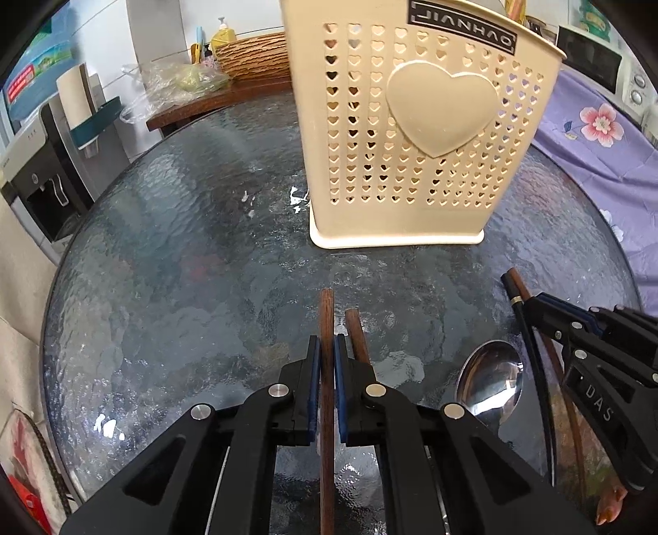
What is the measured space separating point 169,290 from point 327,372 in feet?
0.415

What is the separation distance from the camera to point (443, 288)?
15.1 cm

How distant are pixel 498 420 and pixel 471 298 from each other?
0.262 feet

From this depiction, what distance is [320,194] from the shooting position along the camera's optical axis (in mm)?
135

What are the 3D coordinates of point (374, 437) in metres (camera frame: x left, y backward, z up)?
(-0.014, -0.064, -0.048)

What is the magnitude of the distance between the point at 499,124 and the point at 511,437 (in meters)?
0.171

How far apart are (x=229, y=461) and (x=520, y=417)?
0.152m

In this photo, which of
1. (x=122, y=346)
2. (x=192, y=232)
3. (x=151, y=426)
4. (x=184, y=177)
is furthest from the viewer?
(x=184, y=177)

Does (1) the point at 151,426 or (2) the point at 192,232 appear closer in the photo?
(1) the point at 151,426

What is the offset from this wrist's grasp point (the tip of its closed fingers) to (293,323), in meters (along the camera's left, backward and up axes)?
(0.020, -0.011, 0.008)

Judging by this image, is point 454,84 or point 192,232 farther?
point 192,232

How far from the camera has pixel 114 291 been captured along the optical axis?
15.7 cm

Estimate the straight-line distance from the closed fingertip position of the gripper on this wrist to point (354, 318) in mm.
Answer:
20

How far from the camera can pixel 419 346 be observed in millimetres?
131

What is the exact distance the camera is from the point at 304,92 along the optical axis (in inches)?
3.30

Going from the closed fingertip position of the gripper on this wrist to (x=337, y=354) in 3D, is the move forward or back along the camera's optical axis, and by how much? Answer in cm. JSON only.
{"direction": "back", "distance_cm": 2.6}

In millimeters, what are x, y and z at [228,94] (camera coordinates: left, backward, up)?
(261, -490, 473)

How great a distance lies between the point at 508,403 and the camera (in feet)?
0.301

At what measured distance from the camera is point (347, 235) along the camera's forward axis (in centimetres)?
16.4

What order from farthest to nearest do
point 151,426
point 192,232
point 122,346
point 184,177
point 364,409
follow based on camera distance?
point 184,177 > point 192,232 > point 122,346 > point 151,426 > point 364,409

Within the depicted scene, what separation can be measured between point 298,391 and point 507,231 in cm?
21.1

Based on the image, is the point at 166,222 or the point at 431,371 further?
the point at 166,222

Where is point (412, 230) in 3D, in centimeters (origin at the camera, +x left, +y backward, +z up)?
(-5.6, -16.1, 3.1)

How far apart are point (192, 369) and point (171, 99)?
0.773 m

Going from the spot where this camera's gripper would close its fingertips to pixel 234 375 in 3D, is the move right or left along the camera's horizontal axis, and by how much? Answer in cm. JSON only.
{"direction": "left", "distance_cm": 5.2}

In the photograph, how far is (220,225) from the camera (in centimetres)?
19.0

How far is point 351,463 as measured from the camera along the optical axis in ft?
0.319
